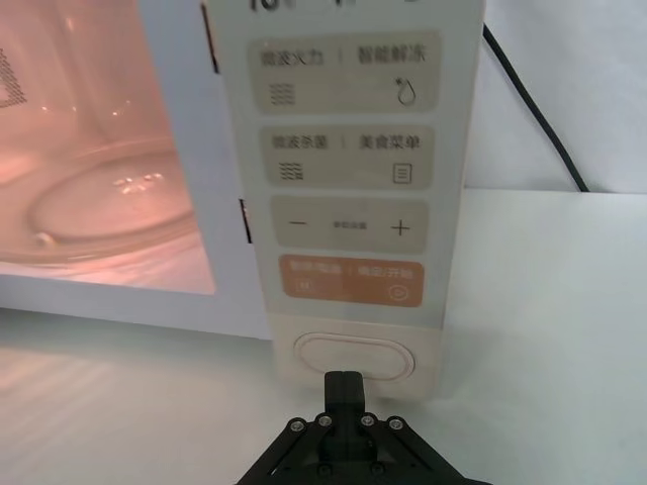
[request] Are the camera and the button at (x=352, y=356) more than 10cm apart?
[reply] yes
[request] The orange key at (x=350, y=283) and the surface at (x=37, y=295): how much farther off is the second one, in cm? Roughly is fine.
[reply] The surface at (x=37, y=295) is farther by 9cm.
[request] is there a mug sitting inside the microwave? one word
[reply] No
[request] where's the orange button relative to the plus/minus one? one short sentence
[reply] The orange button is directly below the plus/minus button.
[request] Range to the surface at (x=533, y=314), in cm? Roughly is fine.
[reply] Its depth is about 26cm.
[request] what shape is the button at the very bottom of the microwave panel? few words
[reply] Elongated rounded oval
